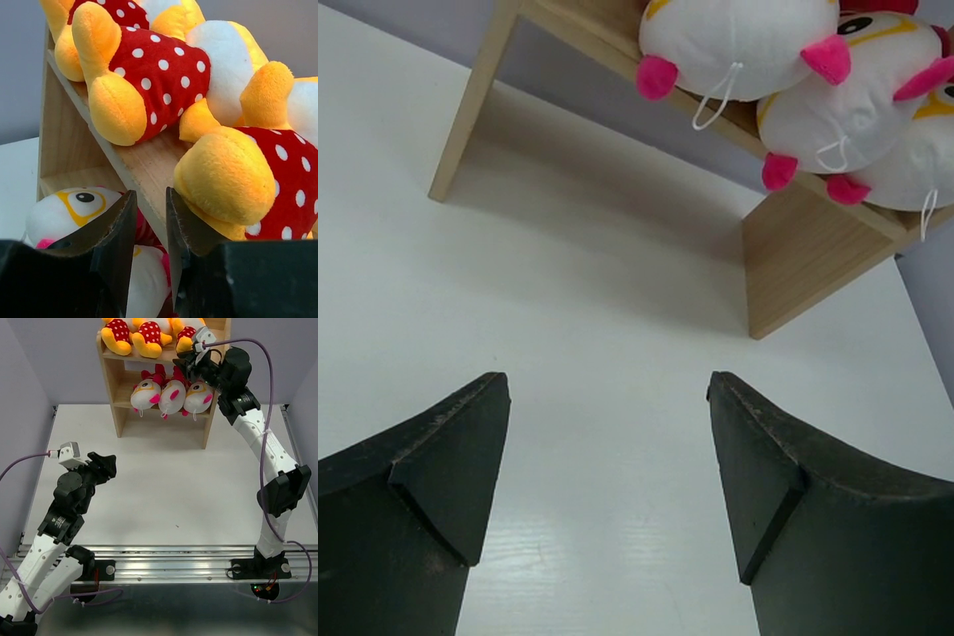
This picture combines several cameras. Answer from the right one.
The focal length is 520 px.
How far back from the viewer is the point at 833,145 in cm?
34.6

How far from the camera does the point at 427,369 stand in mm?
397

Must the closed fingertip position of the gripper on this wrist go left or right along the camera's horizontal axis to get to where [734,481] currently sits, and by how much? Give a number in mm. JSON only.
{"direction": "right", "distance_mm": 31}

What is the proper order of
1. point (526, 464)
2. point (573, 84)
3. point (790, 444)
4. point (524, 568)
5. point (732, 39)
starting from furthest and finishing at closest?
point (573, 84) > point (526, 464) > point (524, 568) > point (732, 39) > point (790, 444)

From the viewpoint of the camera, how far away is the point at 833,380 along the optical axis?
2.188ft

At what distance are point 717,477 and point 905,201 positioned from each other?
0.957 feet

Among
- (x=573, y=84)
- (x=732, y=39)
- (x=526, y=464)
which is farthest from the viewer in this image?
(x=573, y=84)

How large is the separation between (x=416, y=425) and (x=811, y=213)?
566mm

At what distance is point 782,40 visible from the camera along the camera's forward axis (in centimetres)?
29.8

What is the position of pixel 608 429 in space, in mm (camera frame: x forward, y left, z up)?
(456, 24, -99)

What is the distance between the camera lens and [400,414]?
37.1 centimetres

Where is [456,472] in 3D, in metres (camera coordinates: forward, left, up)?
(0.105, 0.037, -0.032)

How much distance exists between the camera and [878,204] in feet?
1.411

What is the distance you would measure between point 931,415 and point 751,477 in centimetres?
77.6

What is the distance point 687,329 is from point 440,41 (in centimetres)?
41.7

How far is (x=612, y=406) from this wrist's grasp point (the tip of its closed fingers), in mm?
328

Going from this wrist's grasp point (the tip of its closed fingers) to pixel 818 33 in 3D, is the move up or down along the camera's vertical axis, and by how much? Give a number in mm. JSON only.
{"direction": "up", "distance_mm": 185}

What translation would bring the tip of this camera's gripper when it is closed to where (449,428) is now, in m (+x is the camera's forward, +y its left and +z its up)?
(-0.047, 0.029, -0.004)

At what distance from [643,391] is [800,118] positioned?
27.3cm

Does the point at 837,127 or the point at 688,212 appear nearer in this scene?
the point at 837,127

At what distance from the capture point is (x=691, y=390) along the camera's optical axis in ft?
1.742

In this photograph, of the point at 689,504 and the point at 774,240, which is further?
the point at 774,240

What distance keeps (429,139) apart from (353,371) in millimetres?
258

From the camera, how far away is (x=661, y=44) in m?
0.319

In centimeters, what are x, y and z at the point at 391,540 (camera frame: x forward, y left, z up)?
(7.7, 3.7, -3.4)

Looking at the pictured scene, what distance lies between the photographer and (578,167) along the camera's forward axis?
23.93 inches

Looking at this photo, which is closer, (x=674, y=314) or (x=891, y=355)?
(x=674, y=314)
